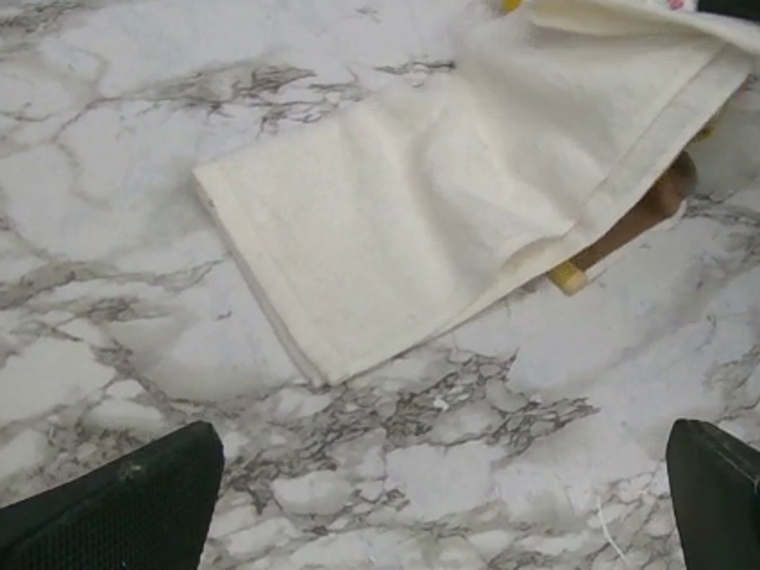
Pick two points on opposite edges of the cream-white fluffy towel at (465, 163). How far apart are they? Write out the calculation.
True size ≈ 29.3 cm
Opposite edges: (254, 290), (711, 16)
Size in the image = √((711 - 254)² + (290 - 16)²) = 533 px
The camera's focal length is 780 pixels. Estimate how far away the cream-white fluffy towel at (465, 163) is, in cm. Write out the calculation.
Depth = focal length × true size / size in the image = 780 × 29.3 / 533 = 42.9 cm
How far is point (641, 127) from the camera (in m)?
0.45
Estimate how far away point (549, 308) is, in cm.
46.7
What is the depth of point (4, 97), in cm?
44.1
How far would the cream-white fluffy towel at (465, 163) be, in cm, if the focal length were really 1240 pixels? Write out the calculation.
Depth = focal length × true size / size in the image = 1240 × 29.3 / 533 = 68.2 cm
